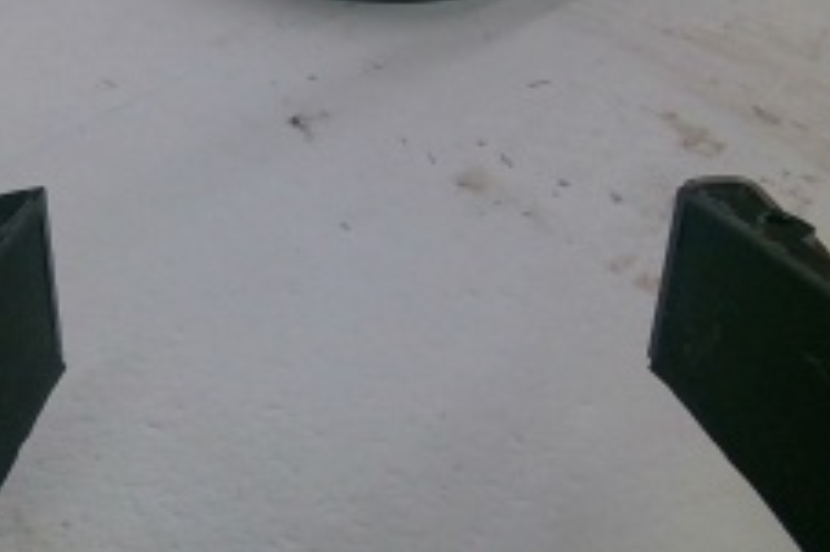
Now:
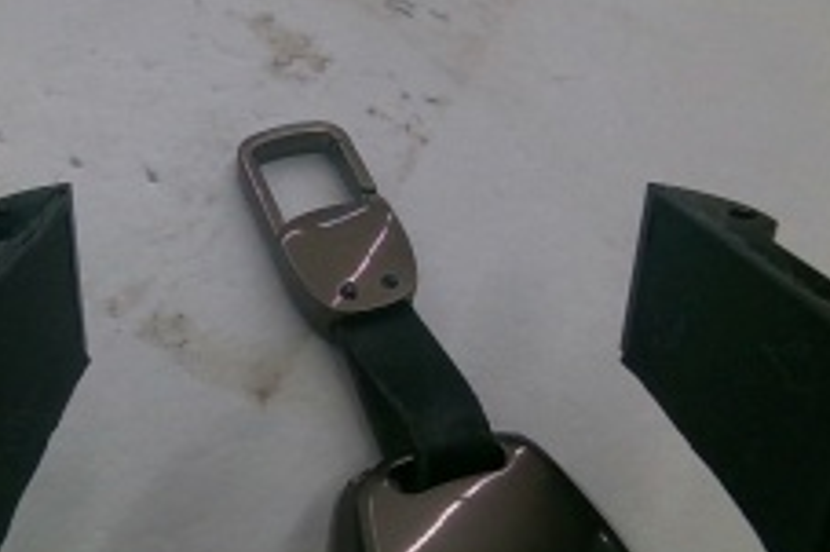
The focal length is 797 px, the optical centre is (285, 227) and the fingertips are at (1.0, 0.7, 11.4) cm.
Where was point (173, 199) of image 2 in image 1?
[636, 213]
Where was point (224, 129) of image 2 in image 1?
[660, 177]
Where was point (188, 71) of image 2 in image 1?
[625, 140]
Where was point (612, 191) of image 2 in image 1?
out of view
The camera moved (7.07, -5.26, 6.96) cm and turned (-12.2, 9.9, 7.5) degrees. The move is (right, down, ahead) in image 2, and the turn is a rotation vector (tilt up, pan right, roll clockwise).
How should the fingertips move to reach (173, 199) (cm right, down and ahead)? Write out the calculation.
Same point in image 1: (636, 213)
Lens distortion: small
Without the rotation = (636, 213) rotated by (12.2, -9.9, -7.5) degrees = (474, 10)
Shift in x = 474 - 173 = 301 px
Pixels from centre = 474 - 285 = 189 px
Depth = (focal length · move right - pixels from centre · move ahead) / shift = (797 · 7.07 - 189 · 6.96) / 301 = (5634.79 - 1315.44) / 301 = 4319.35 / 301 = 14.4 cm
Right of the camera = (x - centre x) · depth / focal length = (173 - 285) · 14.4 / 797 = -2.0 cm
Down from the camera = (y - centre y) · depth / focal length = (199 - 227) · 14.4 / 797 = -0.5 cm
Offset = (right, down, depth) - fingertips = (-2.0, -0.5, 14.4) - (1.0, 0.7, 11.4) = (-3.0, -1.2, 3.0) cm
Between the fingers? no
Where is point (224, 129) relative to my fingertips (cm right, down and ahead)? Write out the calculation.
Same point in image 1: (660, 177)
Lens distortion: small
Without the rotation = (660, 177) rotated by (12.2, -9.9, -7.5) degrees = (494, -29)
Shift in x = 494 - 224 = 270 px
Pixels from centre = 494 - 285 = 209 px
Depth = (focal length · move right - pixels from centre · move ahead) / shift = (797 · 7.07 - 209 · 6.96) / 270 = (5634.79 - 1454.64) / 270 = 4180.15 / 270 = 15.5 cm
Right of the camera = (x - centre x) · depth / focal length = (224 - 285) · 15.5 / 797 = -1.2 cm
Down from the camera = (y - centre y) · depth / focal length = (129 - 227) · 15.5 / 797 = -1.9 cm
Offset = (right, down, depth) - fingertips = (-1.2, -1.9, 15.5) - (1.0, 0.7, 11.4) = (-2.2, -2.6, 4.1) cm
Between the fingers? no
